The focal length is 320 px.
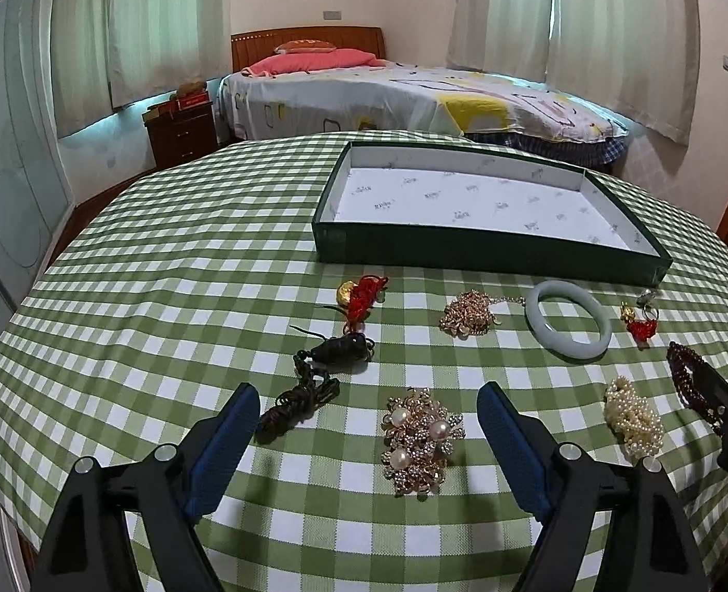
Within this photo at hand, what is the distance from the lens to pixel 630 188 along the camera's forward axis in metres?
0.43

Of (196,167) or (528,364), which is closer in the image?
(528,364)

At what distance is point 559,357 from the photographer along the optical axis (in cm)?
17.1

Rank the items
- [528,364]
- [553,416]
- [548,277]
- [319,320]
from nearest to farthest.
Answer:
[553,416] → [528,364] → [319,320] → [548,277]

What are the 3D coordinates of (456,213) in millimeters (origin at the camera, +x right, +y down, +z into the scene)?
(90, -80, 296)

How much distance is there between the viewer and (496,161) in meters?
0.36

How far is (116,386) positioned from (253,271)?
13.6 centimetres

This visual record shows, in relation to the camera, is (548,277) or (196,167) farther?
(196,167)

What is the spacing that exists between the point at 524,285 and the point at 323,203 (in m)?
0.17

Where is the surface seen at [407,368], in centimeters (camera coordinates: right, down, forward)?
(2.4, 4.0, 17.2)

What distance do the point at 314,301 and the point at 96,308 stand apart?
0.678 ft

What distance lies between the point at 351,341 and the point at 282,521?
0.10 m

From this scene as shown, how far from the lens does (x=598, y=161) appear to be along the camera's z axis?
109.0 cm

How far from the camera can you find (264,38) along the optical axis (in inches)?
69.13

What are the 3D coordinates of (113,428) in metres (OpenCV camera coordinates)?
(-0.150, 0.078, 0.134)

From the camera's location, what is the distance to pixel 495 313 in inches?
7.91

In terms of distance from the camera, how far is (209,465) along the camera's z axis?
6.7 centimetres

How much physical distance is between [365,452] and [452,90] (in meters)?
0.82

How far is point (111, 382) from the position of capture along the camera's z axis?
0.16 metres

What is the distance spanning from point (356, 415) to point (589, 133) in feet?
4.62

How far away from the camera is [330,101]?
0.82 meters

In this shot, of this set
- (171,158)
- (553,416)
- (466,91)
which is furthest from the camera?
(171,158)

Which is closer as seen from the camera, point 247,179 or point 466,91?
point 247,179
